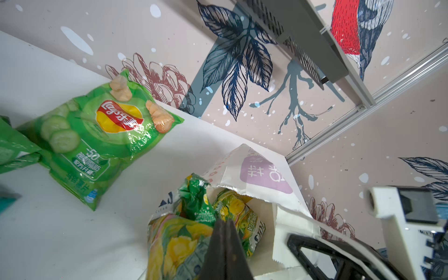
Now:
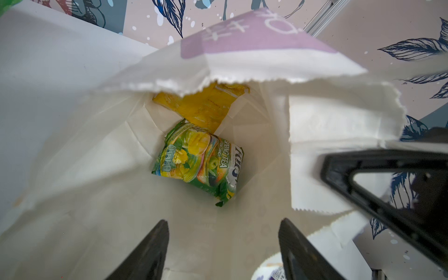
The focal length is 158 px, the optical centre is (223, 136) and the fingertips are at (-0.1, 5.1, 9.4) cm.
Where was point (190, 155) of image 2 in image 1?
[230, 213]
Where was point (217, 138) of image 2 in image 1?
[248, 208]
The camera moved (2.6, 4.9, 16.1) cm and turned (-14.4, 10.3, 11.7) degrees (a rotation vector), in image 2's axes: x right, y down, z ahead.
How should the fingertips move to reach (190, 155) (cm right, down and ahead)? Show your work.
Same point in image 1: (230, 213)
Lens distortion: small, but non-square pixels can throw off triangulation
Estimated depth ≈ 22.3 cm
Right of the camera ≈ -4.6 cm
Down from the camera ≈ 2.5 cm
From the fingertips = (right, down, depth) - fingertips = (-4.6, 2.5, 22.3) - (-0.1, 5.1, 9.4) = (-4.5, -2.6, 12.9) cm
Between the fingers? no
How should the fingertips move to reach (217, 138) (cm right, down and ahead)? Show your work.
Same point in image 1: (248, 208)
Lens distortion: small, but non-square pixels can throw off triangulation
Estimated depth ≈ 25.8 cm
Right of the camera = (x - centre x) × depth / focal length = (217 - 223) × 25.8 / 158 = -1.0 cm
Down from the camera = (y - centre y) × depth / focal length = (138 - 136) × 25.8 / 158 = 0.3 cm
From the fingertips = (right, down, depth) - fingertips = (-1.0, 0.3, 25.8) - (-0.1, 5.1, 9.4) = (-0.9, -4.8, 16.4) cm
Between the fingers? no
